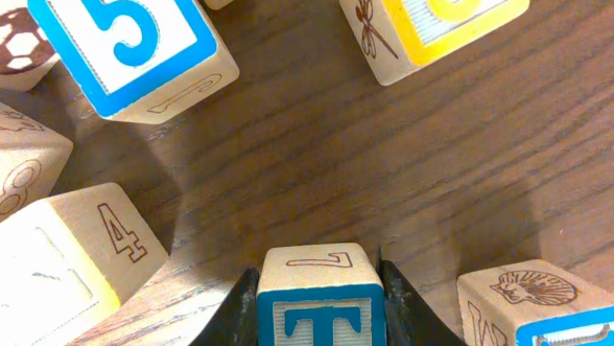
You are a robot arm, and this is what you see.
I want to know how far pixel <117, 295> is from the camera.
It's 7.8 cm away.
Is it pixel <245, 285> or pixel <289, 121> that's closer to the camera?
Should be pixel <245, 285>.
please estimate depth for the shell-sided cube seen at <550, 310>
8.3 cm or so.
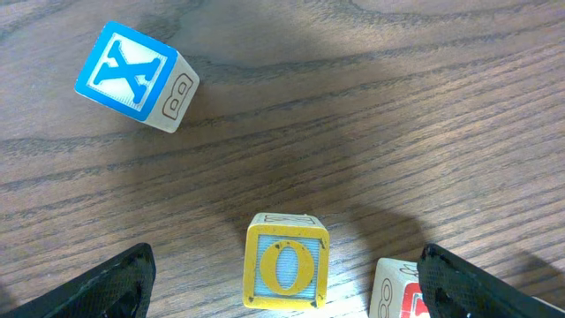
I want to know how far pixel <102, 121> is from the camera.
It's 13.7 cm away.
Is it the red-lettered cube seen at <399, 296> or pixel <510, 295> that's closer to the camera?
Should be pixel <510, 295>.
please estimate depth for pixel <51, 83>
13.8 cm or so.
